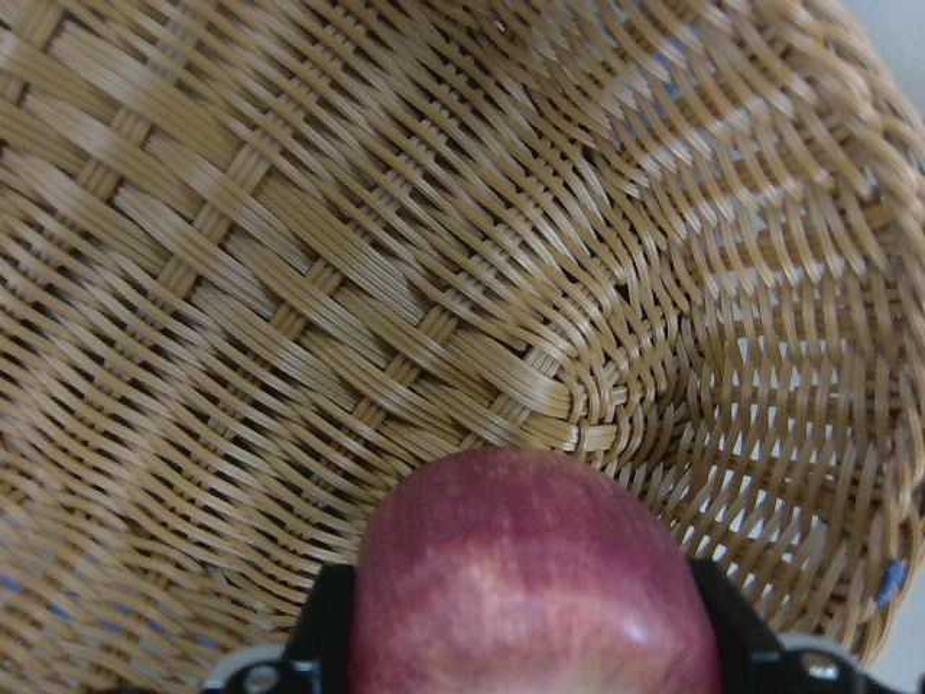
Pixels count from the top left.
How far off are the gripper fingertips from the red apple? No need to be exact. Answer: The Euclidean distance from the gripper fingertips to the red apple is 4 centimeters.
